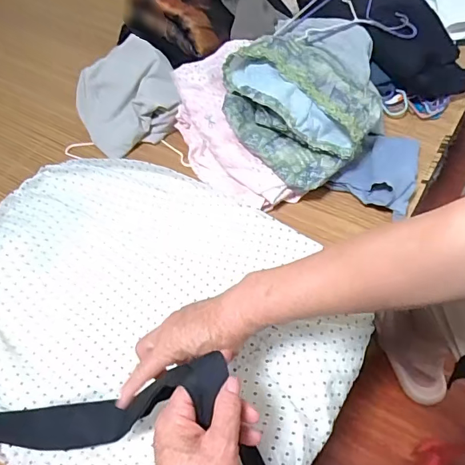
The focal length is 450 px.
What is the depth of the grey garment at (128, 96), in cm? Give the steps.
Edges: (86, 130), (172, 67)
True size ~ 19.9 cm
Size in pixels = sqrt((172 - 86)**2 + (130 - 67)**2) = 107 px
Depth = focal length * true size / size in pixels = 450 * 19.9 / 107 = 83.7 cm
